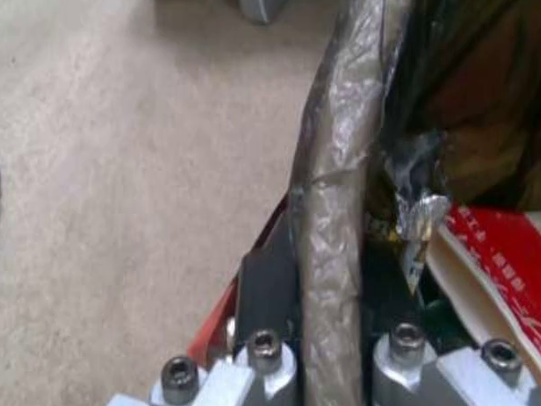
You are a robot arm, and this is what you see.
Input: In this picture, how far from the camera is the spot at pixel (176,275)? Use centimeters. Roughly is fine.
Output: 45 centimeters
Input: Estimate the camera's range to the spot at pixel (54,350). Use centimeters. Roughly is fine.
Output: 42 centimeters
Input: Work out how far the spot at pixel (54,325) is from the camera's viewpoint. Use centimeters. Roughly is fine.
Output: 43 centimeters
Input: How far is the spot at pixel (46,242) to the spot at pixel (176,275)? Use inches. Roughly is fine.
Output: 6 inches
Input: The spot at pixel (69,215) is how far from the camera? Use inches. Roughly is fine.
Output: 20 inches
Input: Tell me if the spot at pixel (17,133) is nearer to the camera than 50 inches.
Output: yep
